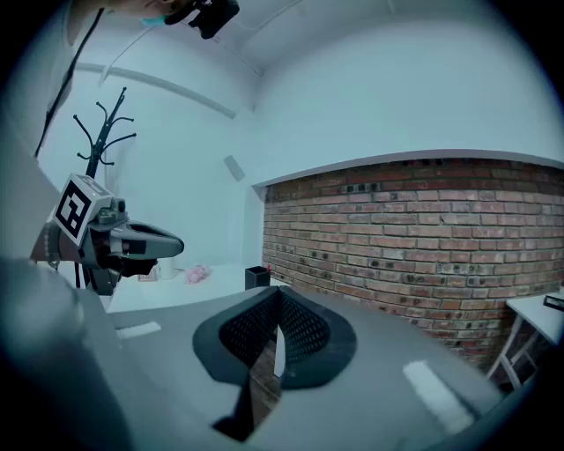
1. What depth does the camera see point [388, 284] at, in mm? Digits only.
526
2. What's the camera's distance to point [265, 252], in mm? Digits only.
1100
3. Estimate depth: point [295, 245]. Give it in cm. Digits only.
91
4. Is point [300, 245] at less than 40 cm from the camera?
no
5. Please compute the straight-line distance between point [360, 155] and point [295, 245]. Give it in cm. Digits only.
66
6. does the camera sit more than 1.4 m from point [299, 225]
no
